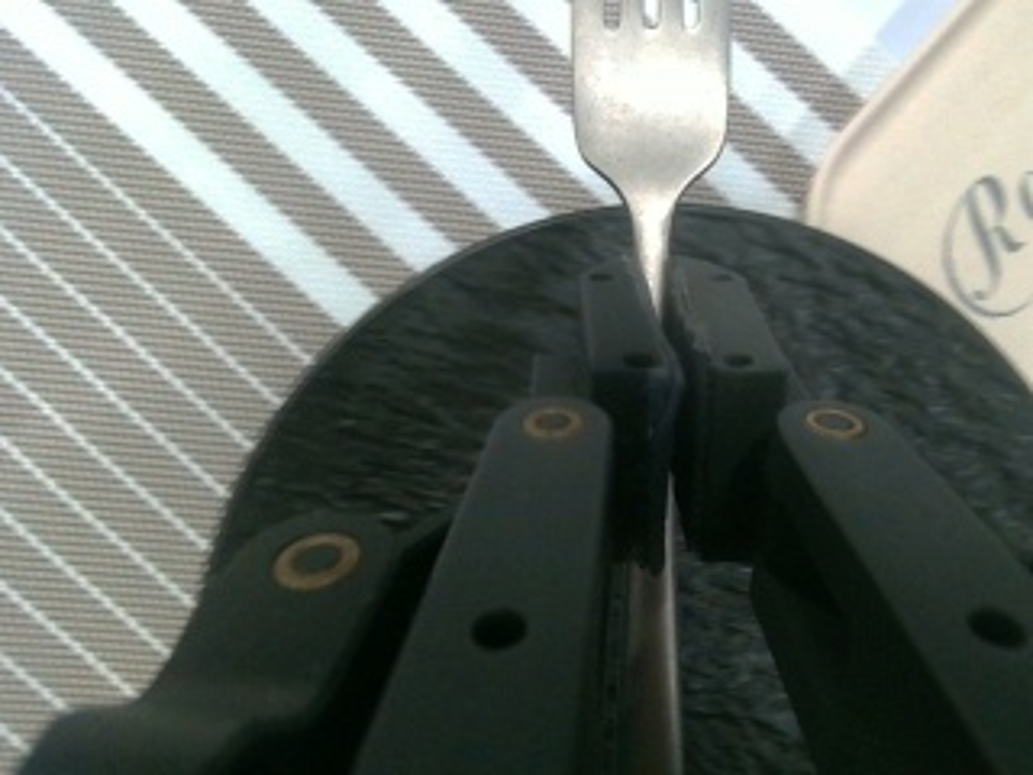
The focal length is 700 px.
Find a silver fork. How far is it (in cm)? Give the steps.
Location: (650, 72)
Edge pixels: (585, 155), (715, 155)
Size in the image = 715 - 585 = 130 px
Real size: about 1.9 cm
Distance = focal length * real size / size in the image = 700 * 1.9 / 130 = 10.2 cm
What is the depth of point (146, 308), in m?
0.174
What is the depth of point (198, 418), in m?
0.174
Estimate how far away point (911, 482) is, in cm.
7.0
